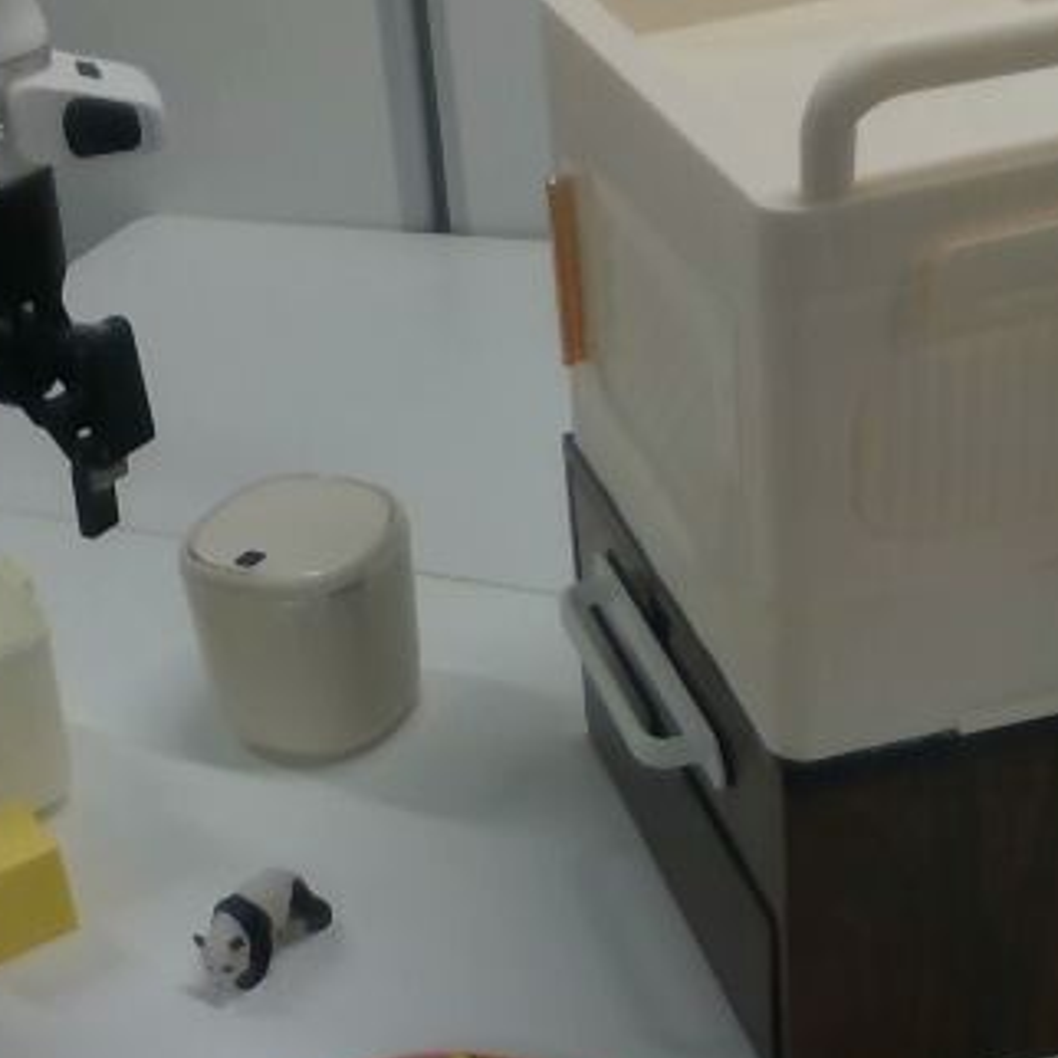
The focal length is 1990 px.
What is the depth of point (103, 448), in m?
0.882
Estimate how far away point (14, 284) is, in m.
0.859
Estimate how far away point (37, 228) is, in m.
0.858
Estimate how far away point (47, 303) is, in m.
0.874
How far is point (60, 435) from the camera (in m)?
0.895
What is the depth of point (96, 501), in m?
0.911
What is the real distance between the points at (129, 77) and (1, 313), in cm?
11.6
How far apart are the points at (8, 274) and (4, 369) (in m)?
0.047
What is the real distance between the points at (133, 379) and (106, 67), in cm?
13.4
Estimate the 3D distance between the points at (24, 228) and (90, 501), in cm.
12.7
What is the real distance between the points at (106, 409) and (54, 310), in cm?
5.1
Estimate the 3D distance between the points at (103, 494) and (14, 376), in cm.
6.6
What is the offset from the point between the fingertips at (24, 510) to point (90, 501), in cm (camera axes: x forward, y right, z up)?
-3.9, 3.7, 0.1
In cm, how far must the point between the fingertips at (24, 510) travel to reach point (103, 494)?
6.1
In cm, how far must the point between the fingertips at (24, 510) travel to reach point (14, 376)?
8.5
